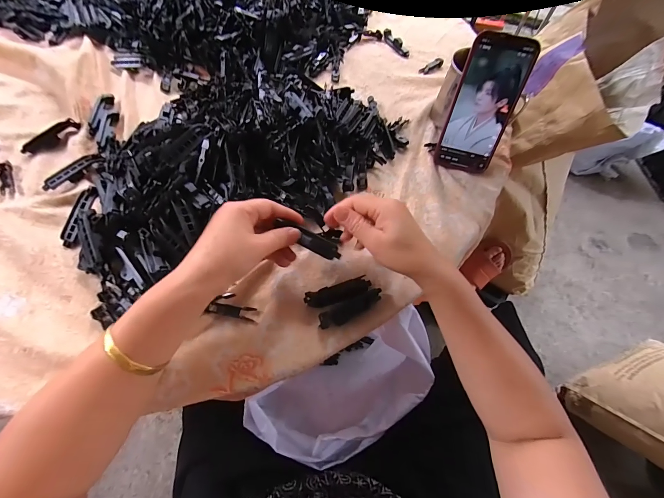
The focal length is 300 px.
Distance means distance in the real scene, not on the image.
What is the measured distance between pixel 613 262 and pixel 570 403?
51.3 centimetres

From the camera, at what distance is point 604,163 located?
1.14 m

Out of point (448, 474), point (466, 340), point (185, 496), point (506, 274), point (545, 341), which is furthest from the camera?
point (545, 341)

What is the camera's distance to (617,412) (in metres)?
0.85

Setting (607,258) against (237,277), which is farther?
(607,258)

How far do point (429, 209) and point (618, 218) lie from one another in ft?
3.86

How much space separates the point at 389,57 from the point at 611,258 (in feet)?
3.57

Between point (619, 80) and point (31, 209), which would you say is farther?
point (619, 80)

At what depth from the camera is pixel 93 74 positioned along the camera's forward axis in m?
0.46

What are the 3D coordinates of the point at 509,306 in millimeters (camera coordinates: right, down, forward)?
(329, 107, 554)

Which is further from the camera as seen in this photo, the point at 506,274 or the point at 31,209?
the point at 506,274

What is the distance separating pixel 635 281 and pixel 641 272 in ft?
0.12

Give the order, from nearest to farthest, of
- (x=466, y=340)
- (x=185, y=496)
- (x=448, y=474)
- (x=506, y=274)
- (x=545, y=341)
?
(x=466, y=340) < (x=448, y=474) < (x=185, y=496) < (x=506, y=274) < (x=545, y=341)

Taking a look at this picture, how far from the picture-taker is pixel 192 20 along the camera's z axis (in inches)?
18.39

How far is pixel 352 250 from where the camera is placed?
0.36m

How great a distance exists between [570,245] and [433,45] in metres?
0.95

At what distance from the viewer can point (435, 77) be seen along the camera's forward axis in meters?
0.52

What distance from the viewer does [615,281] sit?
1.05 meters

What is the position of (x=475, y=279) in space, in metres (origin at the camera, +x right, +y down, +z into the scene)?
(0.364, 0.078, 0.759)

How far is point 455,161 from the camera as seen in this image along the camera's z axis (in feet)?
1.38

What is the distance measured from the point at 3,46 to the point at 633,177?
1761 mm

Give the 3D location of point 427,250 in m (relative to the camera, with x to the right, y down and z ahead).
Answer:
(0.086, 0.002, 0.270)

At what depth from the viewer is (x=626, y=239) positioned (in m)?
1.05
